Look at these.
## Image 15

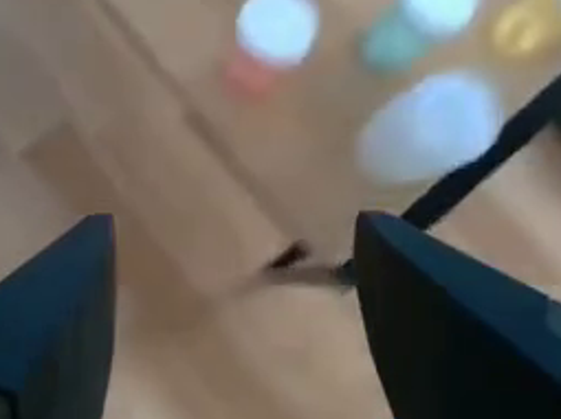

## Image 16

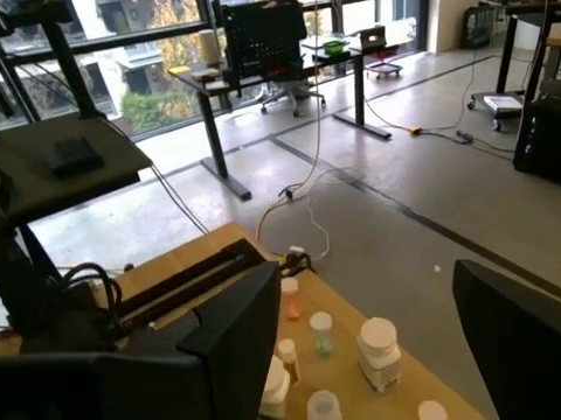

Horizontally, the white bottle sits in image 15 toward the right.
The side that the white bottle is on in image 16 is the right.
